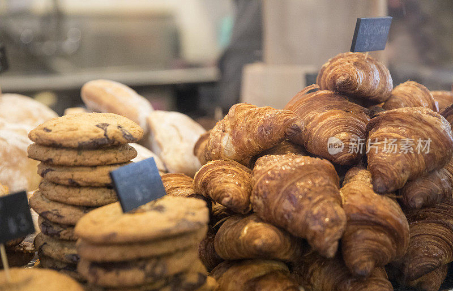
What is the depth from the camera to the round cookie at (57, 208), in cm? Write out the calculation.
Edges: (29, 198), (83, 215)
Actual span parallel to the image plane ≈ 5.3 cm
Apparent span = √((83 - 29)² + (215 - 198)²) = 57 px
Focal length ≈ 530 px
Distance from the camera = focal length × actual span / apparent span = 530 × 5.3 / 57 = 49.3 cm
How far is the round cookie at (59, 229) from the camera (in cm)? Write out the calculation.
Edges: (38, 224), (75, 235)
Actual span parallel to the image plane ≈ 3.6 cm
Apparent span = √((75 - 38)² + (235 - 224)²) = 39 px
Distance from the camera = focal length × actual span / apparent span = 530 × 3.6 / 39 = 48.9 cm
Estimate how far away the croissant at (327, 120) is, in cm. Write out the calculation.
Edges: (284, 108), (365, 142)
Actual span parallel to the image plane ≈ 9.0 cm
Apparent span = √((365 - 284)² + (142 - 108)²) = 88 px
Distance from the camera = focal length × actual span / apparent span = 530 × 9.0 / 88 = 54.2 cm
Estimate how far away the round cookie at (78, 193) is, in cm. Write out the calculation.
Edges: (38, 190), (117, 200)
Actual span parallel to the image plane ≈ 7.3 cm
Apparent span = √((117 - 38)² + (200 - 190)²) = 80 px
Distance from the camera = focal length × actual span / apparent span = 530 × 7.3 / 80 = 48.4 cm
